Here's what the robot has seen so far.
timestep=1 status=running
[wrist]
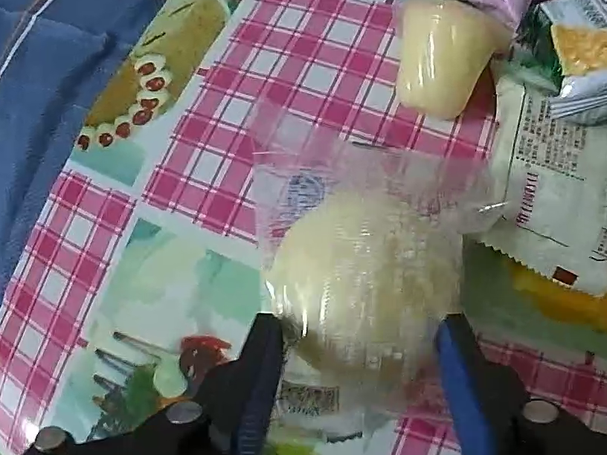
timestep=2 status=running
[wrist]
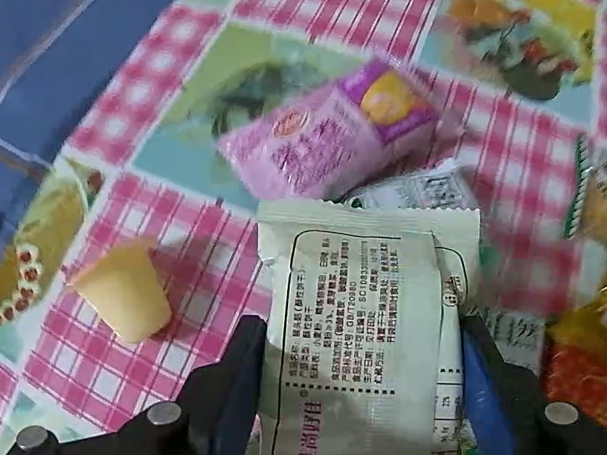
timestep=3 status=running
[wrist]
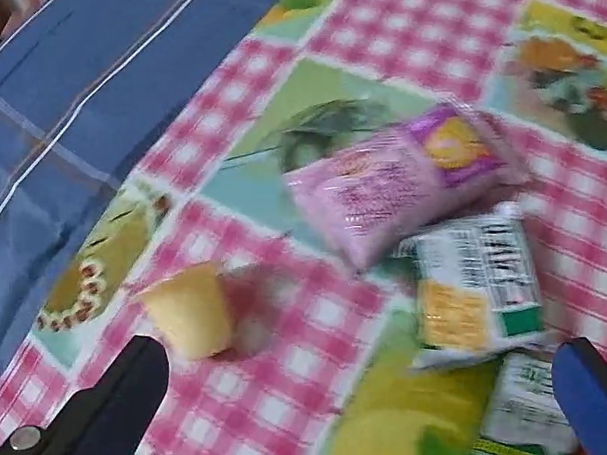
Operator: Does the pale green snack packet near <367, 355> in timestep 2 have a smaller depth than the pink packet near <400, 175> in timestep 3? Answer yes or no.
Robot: yes
